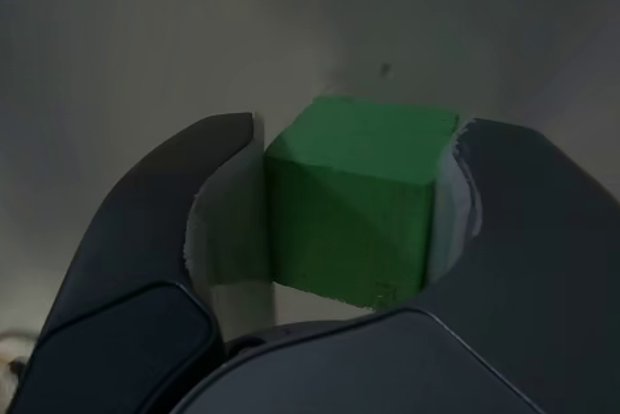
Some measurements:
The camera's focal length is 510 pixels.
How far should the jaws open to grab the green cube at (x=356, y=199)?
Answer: 3.5 centimeters
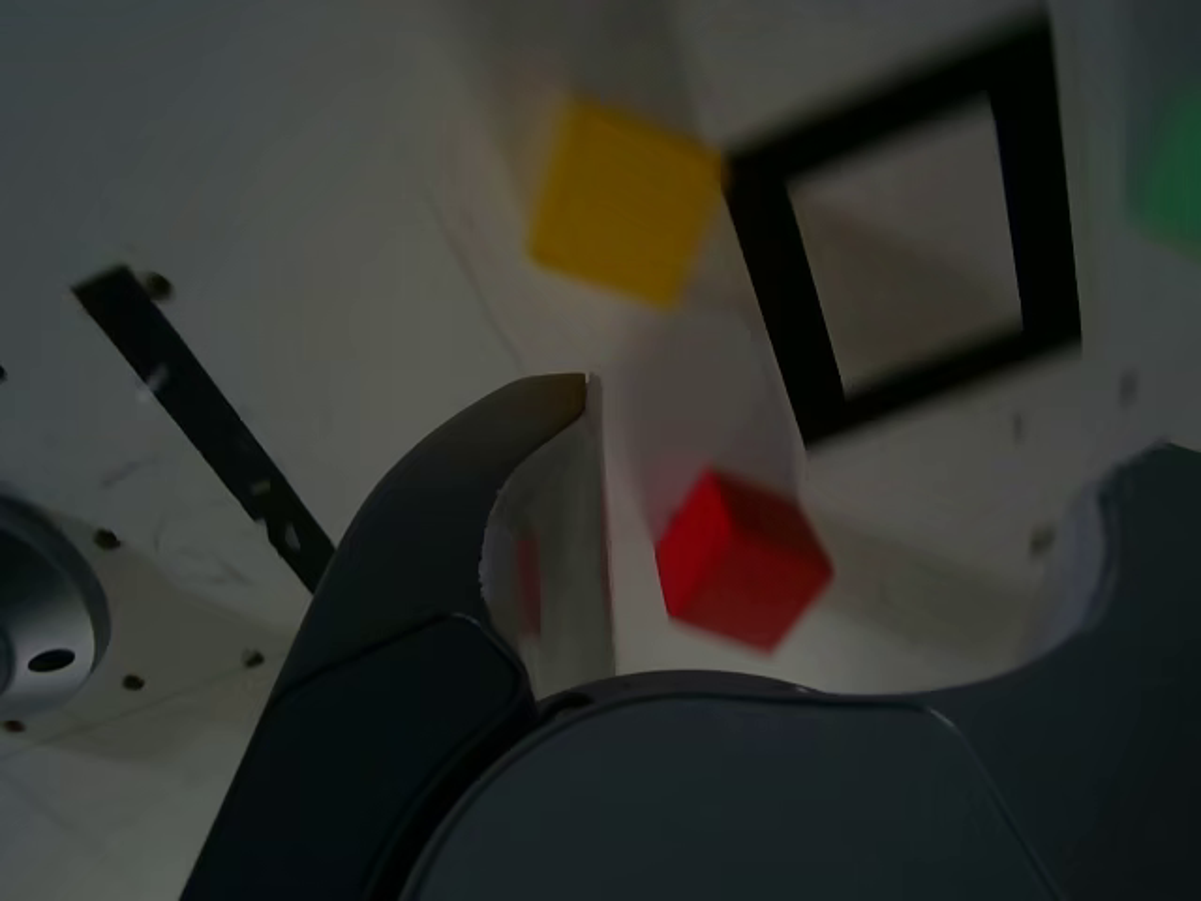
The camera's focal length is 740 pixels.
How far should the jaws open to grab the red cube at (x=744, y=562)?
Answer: 5.7 centimeters
